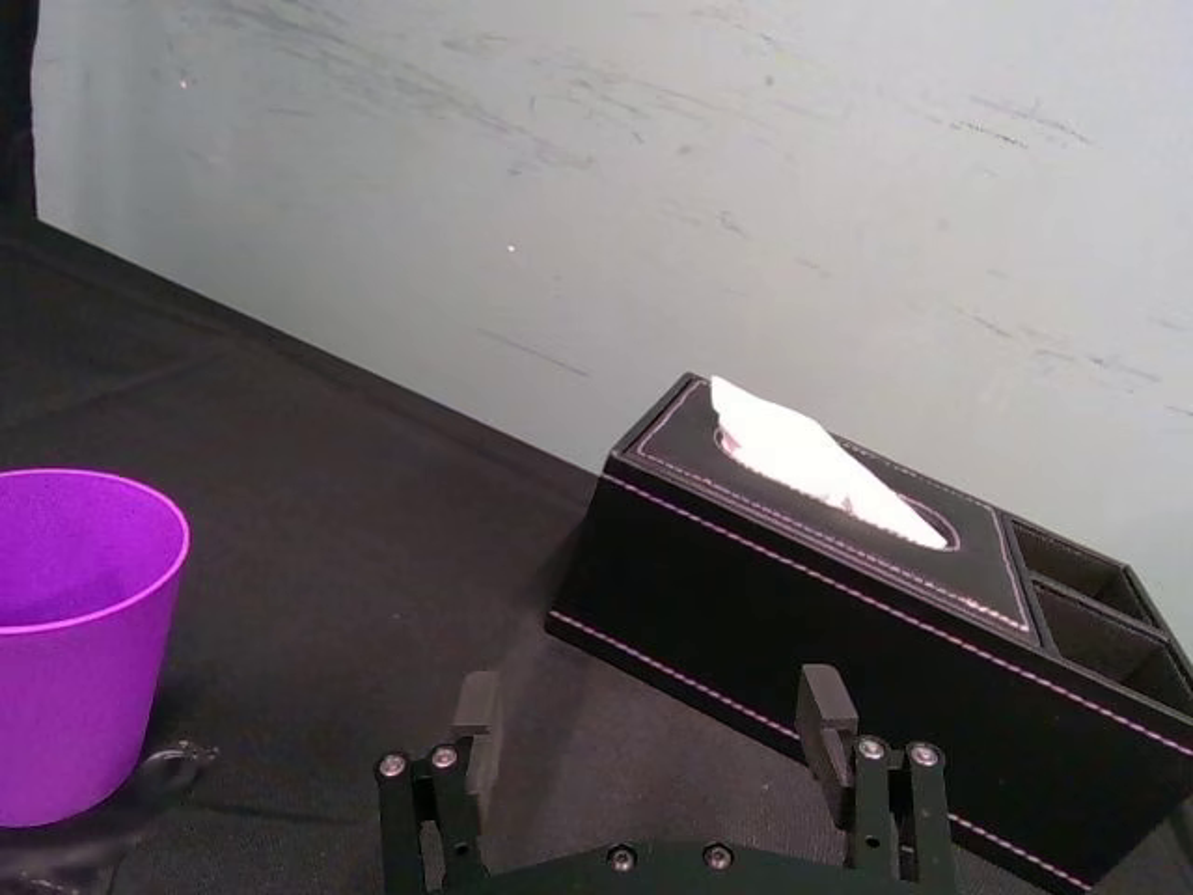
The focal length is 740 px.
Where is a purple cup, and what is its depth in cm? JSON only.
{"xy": [94, 545], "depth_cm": 21.3}
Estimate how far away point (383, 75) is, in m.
0.676
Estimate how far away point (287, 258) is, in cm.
78.0
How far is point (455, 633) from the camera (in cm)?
31.0
